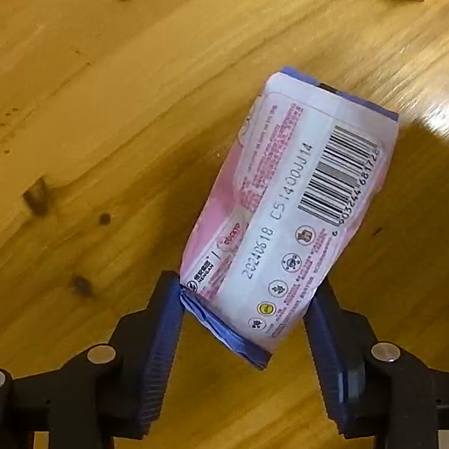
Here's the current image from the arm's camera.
**Please work out how wide the pink packet is.
A: 4 centimetres
B: 7 centimetres**
A

